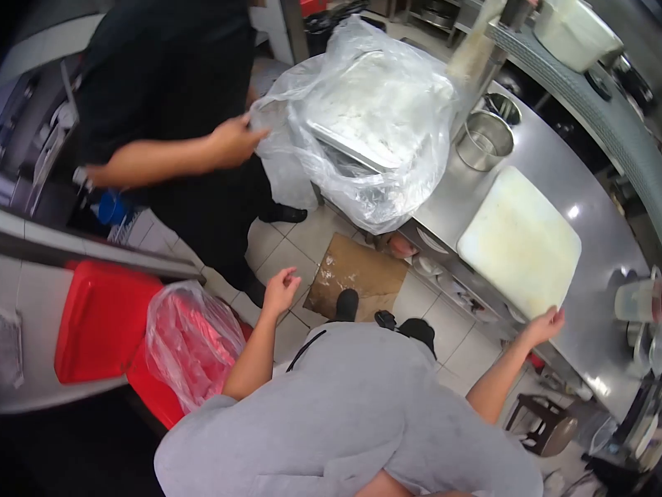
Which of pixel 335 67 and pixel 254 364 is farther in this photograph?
pixel 335 67

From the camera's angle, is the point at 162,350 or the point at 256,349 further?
the point at 162,350

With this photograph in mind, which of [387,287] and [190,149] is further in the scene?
[387,287]

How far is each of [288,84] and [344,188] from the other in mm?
391

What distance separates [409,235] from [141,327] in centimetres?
118.5

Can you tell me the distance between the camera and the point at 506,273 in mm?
533

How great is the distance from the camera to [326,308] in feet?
4.554

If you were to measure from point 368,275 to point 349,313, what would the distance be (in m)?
0.235

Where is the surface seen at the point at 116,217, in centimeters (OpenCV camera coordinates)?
(-179.2, -24.7, 154.0)

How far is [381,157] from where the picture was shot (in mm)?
613

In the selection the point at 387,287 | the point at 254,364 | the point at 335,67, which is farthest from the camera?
the point at 387,287

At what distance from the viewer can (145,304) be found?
2.772ft

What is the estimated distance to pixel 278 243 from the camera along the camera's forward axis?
1.494m

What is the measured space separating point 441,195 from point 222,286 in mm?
1634

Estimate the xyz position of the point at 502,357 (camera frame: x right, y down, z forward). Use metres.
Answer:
(0.353, 0.233, 0.410)

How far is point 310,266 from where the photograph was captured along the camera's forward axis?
1.455 meters

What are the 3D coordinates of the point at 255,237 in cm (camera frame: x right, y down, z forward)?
(-46.2, -6.5, 152.4)

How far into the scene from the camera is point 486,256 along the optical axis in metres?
0.548

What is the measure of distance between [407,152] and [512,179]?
321mm

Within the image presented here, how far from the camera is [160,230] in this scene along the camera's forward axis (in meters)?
1.619

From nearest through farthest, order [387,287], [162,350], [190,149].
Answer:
[190,149] → [162,350] → [387,287]

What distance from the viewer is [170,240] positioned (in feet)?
5.252

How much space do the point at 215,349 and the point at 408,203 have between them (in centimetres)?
91.1
